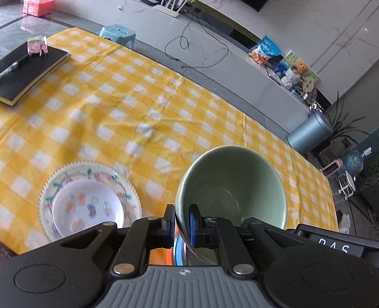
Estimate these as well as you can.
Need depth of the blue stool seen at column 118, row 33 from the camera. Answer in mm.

1065 millimeters

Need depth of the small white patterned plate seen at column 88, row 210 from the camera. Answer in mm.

236 millimeters

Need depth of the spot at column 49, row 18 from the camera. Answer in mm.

1099 millimeters

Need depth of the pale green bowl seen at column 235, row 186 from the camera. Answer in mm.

180 millimeters

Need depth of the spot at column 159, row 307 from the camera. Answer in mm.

42 millimeters

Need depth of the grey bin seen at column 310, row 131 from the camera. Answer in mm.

1471 millimeters

